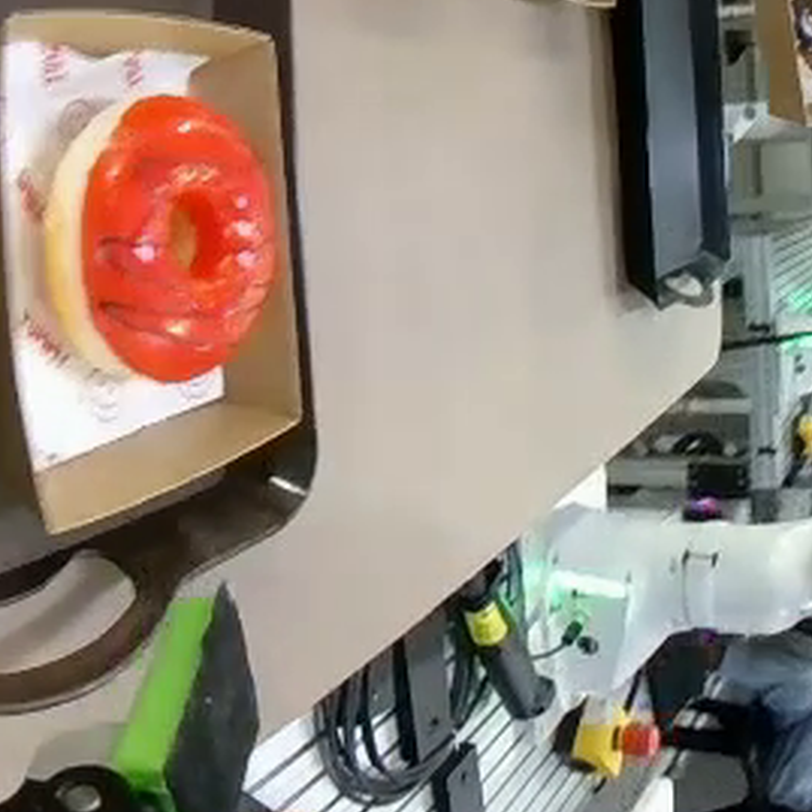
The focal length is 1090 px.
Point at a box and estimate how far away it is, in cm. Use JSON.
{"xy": [161, 460], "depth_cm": 34.4}
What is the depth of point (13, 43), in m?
0.282
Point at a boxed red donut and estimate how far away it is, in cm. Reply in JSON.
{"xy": [95, 418], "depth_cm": 33.3}
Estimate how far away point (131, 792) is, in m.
0.090
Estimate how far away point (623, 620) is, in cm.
104.6
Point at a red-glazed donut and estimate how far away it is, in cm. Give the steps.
Position in the image: (161, 258)
Edge pixels: (161, 98), (161, 381)
Apparent size = 381 - 98 = 283 px
True size: about 9.1 cm
Depth = focal length * true size / apparent size = 1090 * 9.1 / 283 = 35.0 cm
